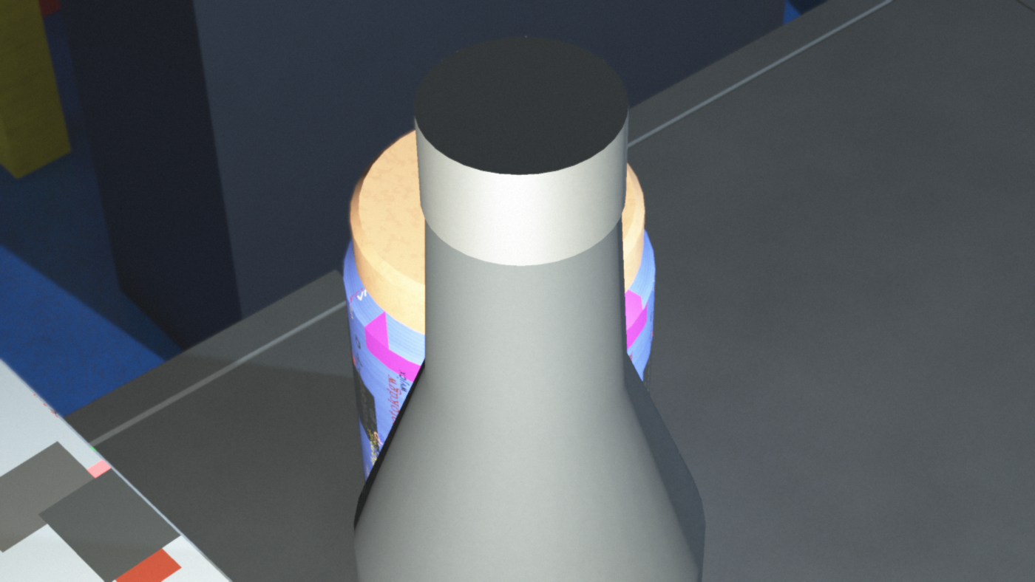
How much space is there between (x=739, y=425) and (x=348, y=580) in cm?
11.2

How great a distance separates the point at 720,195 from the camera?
62.4cm

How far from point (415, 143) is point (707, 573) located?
5.22 inches

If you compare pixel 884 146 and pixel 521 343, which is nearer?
pixel 521 343

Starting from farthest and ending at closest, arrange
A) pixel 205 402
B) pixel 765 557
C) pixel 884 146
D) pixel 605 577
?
pixel 884 146, pixel 205 402, pixel 765 557, pixel 605 577

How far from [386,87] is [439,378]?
193.7cm

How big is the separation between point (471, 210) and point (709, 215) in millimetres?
331

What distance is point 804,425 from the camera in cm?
56.1

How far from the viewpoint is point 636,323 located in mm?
471

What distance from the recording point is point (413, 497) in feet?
1.112

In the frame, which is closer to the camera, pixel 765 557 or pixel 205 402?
pixel 765 557

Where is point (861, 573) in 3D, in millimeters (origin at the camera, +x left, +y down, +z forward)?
(-85, 70, 526)

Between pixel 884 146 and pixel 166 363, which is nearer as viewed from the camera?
pixel 166 363

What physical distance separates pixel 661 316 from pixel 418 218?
141 mm

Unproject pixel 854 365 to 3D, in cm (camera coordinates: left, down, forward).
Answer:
(-9.1, 2.0, 57.5)

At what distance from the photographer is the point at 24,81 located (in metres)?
2.639

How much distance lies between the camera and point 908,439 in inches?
21.91

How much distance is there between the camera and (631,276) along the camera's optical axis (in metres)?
0.466

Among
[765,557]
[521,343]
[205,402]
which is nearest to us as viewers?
[521,343]

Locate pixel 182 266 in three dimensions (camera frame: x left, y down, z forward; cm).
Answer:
(37.1, -2.7, 236.1)

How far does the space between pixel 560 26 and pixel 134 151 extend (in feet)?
1.613

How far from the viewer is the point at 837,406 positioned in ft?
1.854

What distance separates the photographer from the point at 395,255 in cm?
45.7
